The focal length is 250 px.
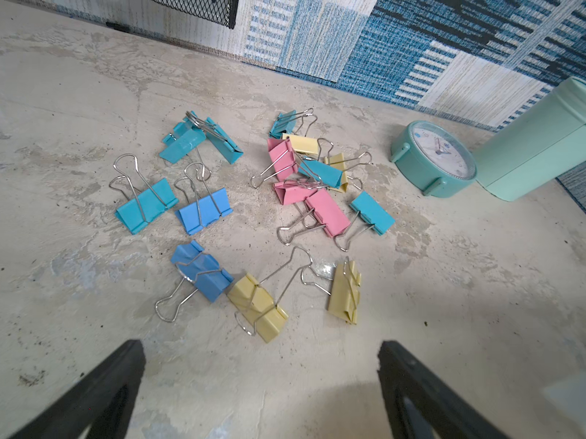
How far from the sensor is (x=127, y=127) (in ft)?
0.822

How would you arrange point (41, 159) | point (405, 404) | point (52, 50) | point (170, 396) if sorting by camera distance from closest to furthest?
point (405, 404)
point (170, 396)
point (41, 159)
point (52, 50)

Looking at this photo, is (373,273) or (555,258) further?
(555,258)

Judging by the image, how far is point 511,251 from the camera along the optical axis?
402mm

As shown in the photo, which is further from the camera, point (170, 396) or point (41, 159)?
point (41, 159)

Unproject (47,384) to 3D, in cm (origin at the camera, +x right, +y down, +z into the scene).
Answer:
(-15.2, 9.6, 13.7)

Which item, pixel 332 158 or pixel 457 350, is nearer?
pixel 457 350

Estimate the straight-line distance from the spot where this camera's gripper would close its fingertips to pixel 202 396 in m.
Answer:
0.112

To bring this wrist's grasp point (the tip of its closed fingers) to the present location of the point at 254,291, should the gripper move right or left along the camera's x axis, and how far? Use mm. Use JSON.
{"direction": "left", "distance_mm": 22}

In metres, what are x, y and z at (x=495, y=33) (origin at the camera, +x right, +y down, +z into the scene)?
(0.363, -0.318, 0.488)

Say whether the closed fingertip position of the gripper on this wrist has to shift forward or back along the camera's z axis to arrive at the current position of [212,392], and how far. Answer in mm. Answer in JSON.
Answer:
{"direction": "forward", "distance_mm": 76}

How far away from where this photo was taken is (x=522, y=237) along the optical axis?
436 millimetres

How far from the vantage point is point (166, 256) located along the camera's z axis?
203 millimetres

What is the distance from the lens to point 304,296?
0.775 ft

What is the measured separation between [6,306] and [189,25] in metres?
0.417

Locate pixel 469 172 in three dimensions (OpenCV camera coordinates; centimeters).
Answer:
(26.6, -6.8, 41.1)

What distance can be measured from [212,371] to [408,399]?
0.140m

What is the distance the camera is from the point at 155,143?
10.03 inches

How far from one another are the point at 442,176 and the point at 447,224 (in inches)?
2.56

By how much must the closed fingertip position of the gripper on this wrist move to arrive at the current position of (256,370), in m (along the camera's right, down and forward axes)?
(-0.017, 0.060, 0.094)

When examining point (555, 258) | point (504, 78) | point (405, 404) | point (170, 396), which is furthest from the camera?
point (504, 78)

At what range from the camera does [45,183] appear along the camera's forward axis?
190 millimetres

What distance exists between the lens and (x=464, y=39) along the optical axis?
1.593 ft

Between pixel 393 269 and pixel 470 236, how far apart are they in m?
0.166

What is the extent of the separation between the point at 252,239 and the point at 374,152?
26.2 cm

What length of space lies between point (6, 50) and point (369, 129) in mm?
500

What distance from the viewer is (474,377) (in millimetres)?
265
